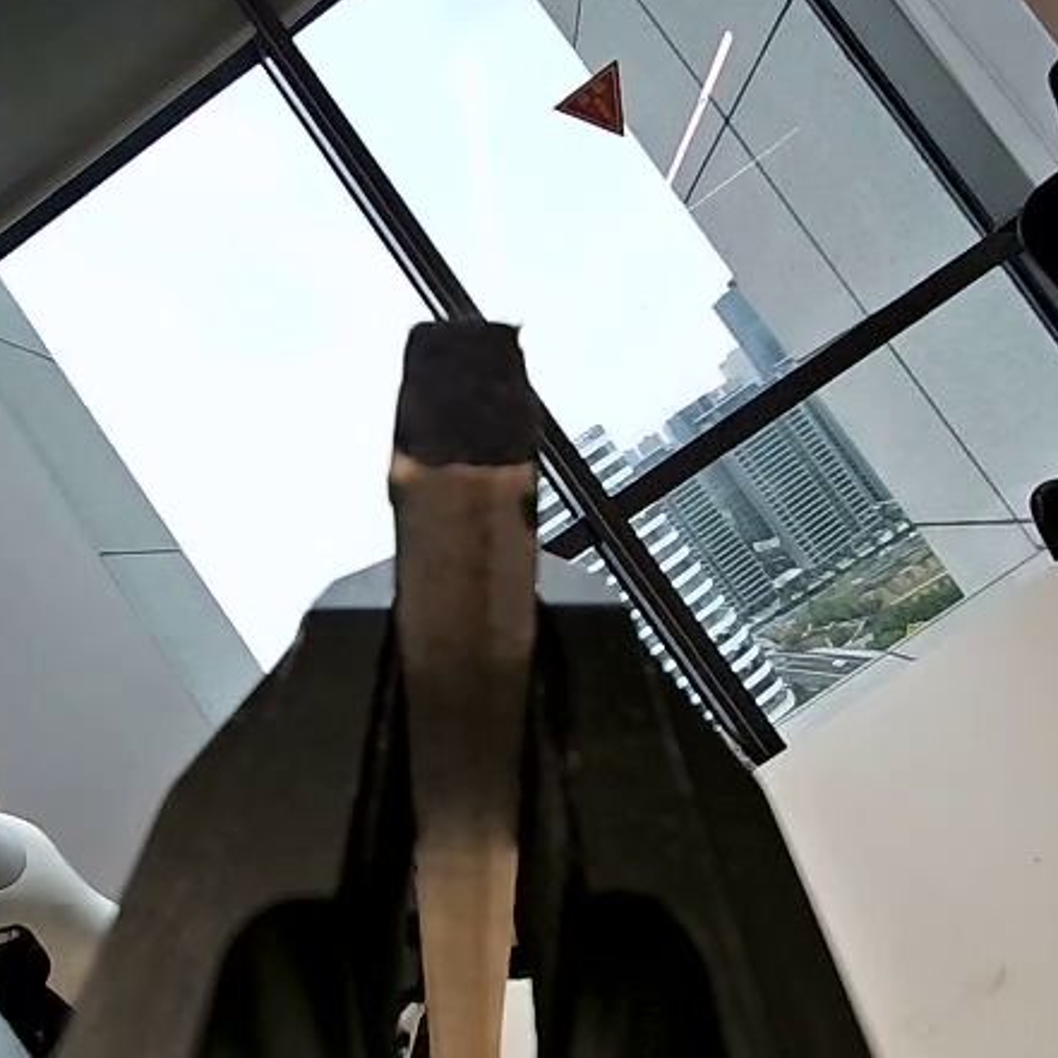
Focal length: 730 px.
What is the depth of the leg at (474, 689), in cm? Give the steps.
Physical span ≈ 1.3 cm
Opposite edges: (403, 689), (528, 690)
Apparent span = √((528 − 403)² + (690 − 689)²) = 125 px
Distance from the camera = focal length × physical span ÷ apparent span = 730 × 1.3 ÷ 125 = 7.6 cm
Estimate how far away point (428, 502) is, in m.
0.066
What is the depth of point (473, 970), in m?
0.100
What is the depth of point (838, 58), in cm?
168.4
